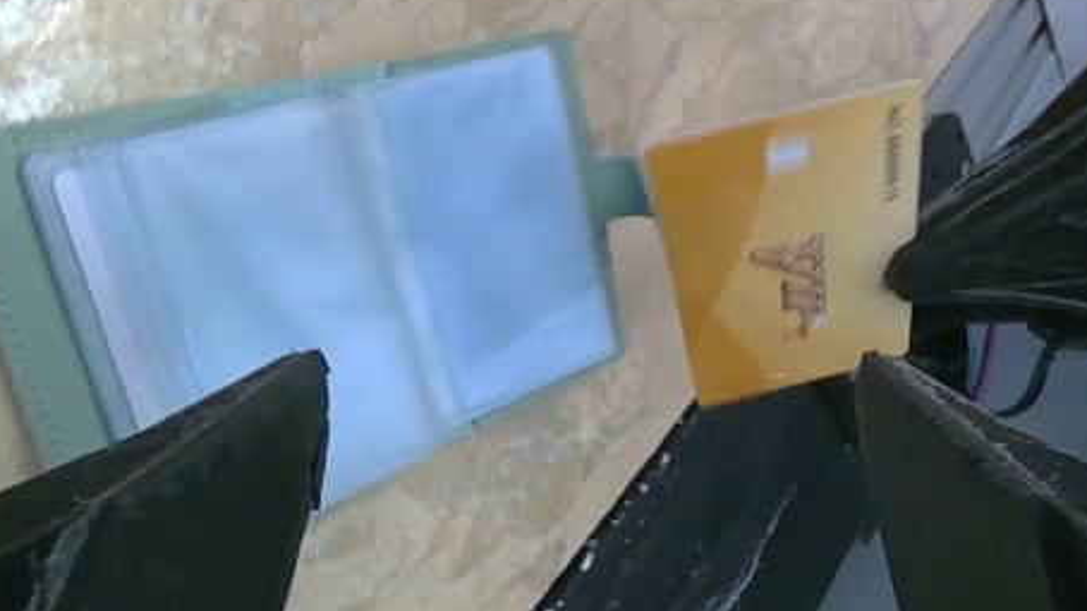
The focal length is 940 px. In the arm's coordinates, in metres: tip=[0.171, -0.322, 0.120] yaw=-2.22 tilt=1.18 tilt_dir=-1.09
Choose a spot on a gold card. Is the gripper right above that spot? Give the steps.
Gold card: pixel (786, 212)
Spot straight below the gripper: (266, 368)
Error right in the picture ≈ 0.052 m
Error up in the picture ≈ 0.032 m
Picture right, in the arm's axes = (cos(yaw), sin(yaw)) = (cos(-2.22), sin(-2.22)) = (-0.605, -0.797)
Picture up, in the arm's axes = (-sin(yaw), cos(yaw)) = (0.797, -0.605)
Move = error right × picture right + error up × picture up = 0.052 × (-0.605, -0.797) + 0.032 × (0.797, -0.605) = (-0.006, -0.061) m
New position = tip + move = (0.171, -0.322) + (-0.006, -0.061) = (0.165, -0.383) m
Length of the move = √((-0.006)² + (-0.061)²) = 0.061 m
Lined up (within 0.02 m)? 0.061 ≥ 0.02, so no
